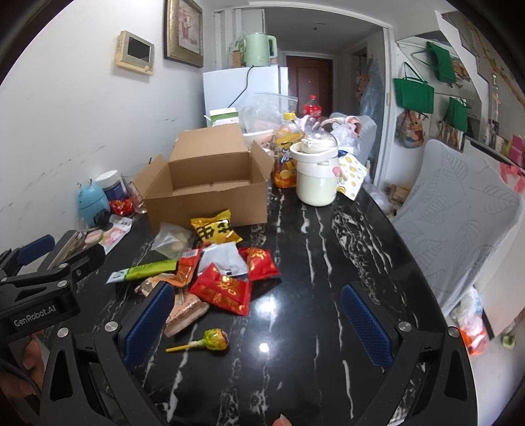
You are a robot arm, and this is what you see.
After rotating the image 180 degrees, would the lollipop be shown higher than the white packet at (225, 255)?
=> yes
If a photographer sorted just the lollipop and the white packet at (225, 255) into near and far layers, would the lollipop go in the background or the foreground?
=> the foreground
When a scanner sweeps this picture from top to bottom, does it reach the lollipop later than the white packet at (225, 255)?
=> yes
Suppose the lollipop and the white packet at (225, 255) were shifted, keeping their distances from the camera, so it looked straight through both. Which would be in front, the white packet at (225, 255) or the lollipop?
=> the lollipop
